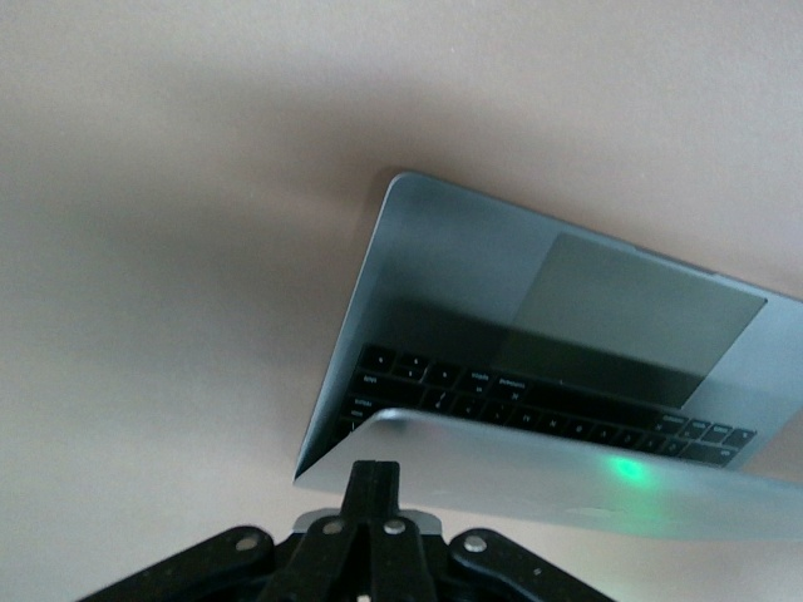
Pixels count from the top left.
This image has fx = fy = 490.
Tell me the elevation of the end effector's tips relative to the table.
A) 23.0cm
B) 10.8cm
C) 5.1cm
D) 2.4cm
B
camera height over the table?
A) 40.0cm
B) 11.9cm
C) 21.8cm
C
